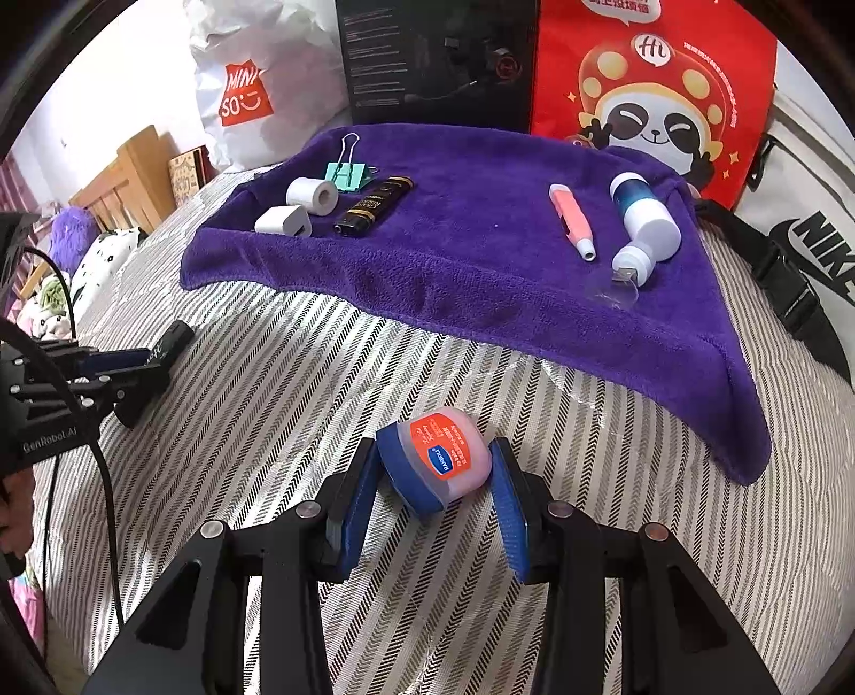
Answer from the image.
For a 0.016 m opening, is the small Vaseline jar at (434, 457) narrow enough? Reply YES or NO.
NO.
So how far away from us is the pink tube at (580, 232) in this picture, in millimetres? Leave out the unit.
177
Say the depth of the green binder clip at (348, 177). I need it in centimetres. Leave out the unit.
23.5
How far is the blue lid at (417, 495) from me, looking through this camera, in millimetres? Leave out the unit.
103
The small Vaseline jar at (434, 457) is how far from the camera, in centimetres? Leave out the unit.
10.6
